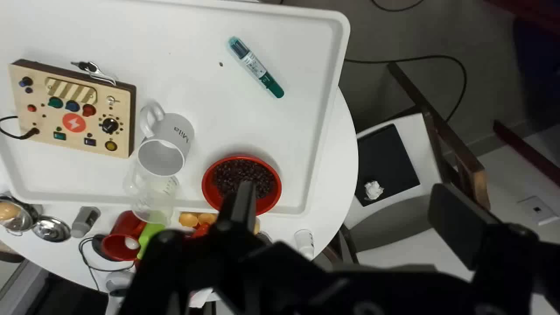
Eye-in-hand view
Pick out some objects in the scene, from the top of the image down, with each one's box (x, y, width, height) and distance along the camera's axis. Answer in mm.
1. white tray: [0, 0, 350, 215]; 553 mm
2. green marker: [229, 37, 55, 61]; 534 mm
3. wooden electronic control box: [9, 59, 127, 99]; 561 mm
4. white mug: [137, 102, 57, 74]; 627 mm
5. white chair: [344, 113, 98, 116]; 1046 mm
6. red bowl: [202, 156, 79, 59]; 664 mm
7. clear glass cup: [123, 158, 56, 68]; 613 mm
8. crumpled white paper: [364, 181, 20, 20]; 1162 mm
9. metal bowl: [0, 192, 42, 44]; 723 mm
10. gray plastic bottle: [70, 206, 31, 32]; 711 mm
11. red cup: [102, 210, 44, 51]; 705 mm
12. white chair: [357, 229, 116, 52]; 1175 mm

